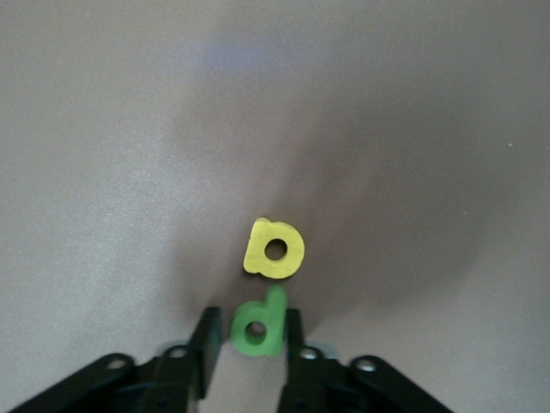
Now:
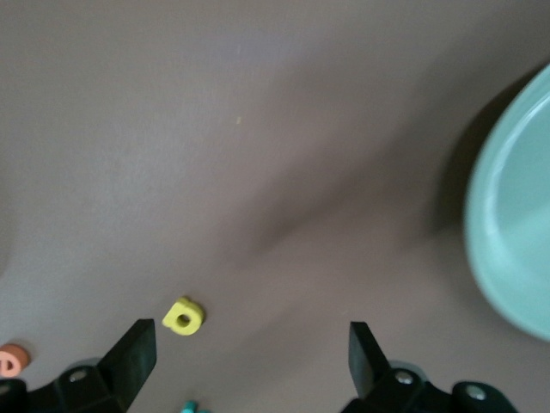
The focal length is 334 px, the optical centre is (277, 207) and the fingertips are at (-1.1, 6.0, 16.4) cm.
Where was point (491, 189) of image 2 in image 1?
out of view
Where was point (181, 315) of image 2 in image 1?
[270, 243]
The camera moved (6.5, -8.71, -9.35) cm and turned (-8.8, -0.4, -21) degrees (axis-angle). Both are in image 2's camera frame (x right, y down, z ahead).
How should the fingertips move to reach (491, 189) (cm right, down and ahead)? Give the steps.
In image 1: out of view, so can't triangulate
Depth ≈ 19.4 cm
Right of the camera ≈ 12.6 cm
Down from the camera ≈ -1.1 cm
From the fingertips = (right, down, depth) − fingertips = (12.6, -1.1, 19.4) − (-1.1, 6.0, 16.4) = (13.7, -7.1, 3.0) cm
Between the fingers? no
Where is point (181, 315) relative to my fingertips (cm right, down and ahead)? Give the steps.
In image 1: (270, 243)
Lens distortion: small
Corrected for the turn = (270, 243) rotated by (8.8, 0.4, 21) degrees = (269, 188)
Shift in y = 188 − 315 = -127 px
Pixels from centre = 188 − 207 = -19 px
Depth = (focal length × move down − pixels from centre × move ahead) / shift = (334 × (-8.71) − (-19) × (-9.35)) / (-127) = (-2909.14 − 177.65) / (-127) = -3086.79 / (-127) = 24.3 cm
Right of the camera = (x − centre x) × depth / focal length = (181 − 277) × 24.3 / 334 = -7.0 cm
Down from the camera = (y − centre y) × depth / focal length = (315 − 207) × 24.3 / 334 = 7.9 cm
From the fingertips = (right, down, depth) − fingertips = (-7.0, 7.9, 24.3) − (-1.1, 6.0, 16.4) = (-5.9, 1.9, 7.9) cm
Between the fingers? no
